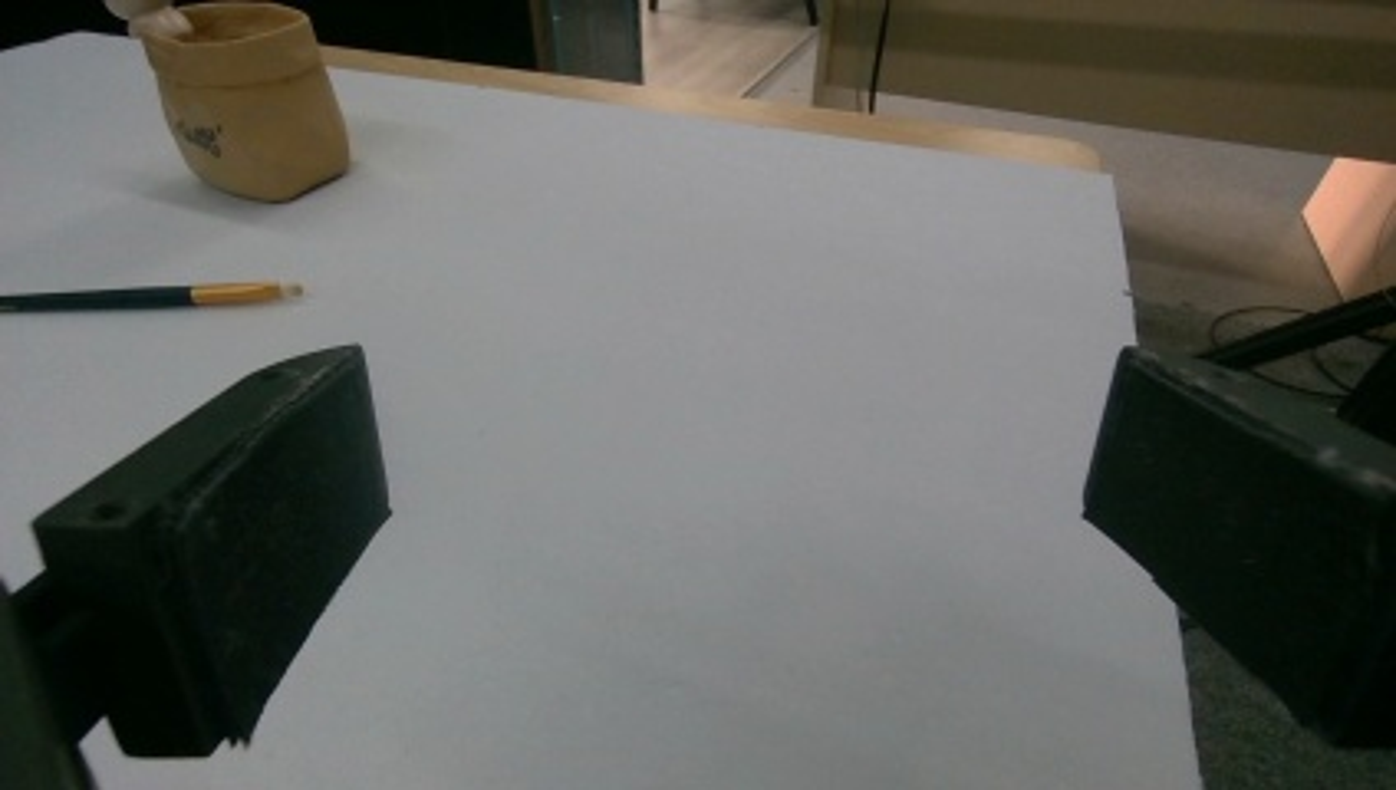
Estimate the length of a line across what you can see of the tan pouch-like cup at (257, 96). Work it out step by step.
Physical size ~ 7.8 cm
Endpoints: (169, 124), (327, 76)
Apparent size = sqrt((327 - 169)**2 + (124 - 76)**2) = 165 px
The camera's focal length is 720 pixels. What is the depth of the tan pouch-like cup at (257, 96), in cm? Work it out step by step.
Distance from the camera = focal length * physical size / apparent size = 720 * 7.8 / 165 = 34.0 cm
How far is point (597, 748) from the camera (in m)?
0.160
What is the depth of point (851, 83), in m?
1.529
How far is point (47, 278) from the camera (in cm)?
31.0
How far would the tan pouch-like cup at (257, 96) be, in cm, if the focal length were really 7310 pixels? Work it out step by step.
Distance from the camera = focal length * physical size / apparent size = 7310 * 7.8 / 165 = 345.6 cm
